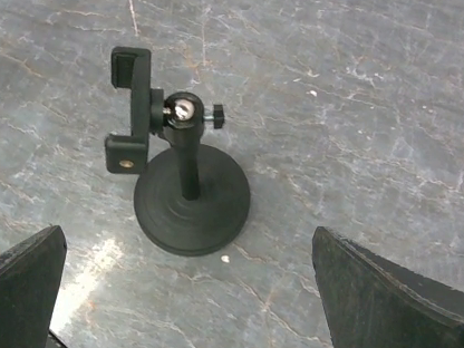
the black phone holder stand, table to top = 193mm
